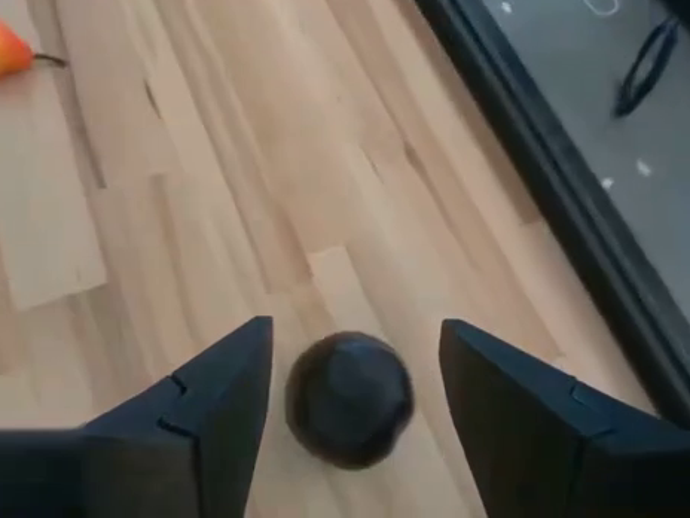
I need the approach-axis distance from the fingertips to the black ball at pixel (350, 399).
63 millimetres
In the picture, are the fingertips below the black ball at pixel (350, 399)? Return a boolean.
False
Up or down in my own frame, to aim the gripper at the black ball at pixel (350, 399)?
Down
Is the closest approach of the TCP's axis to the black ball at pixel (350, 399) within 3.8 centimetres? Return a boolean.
False
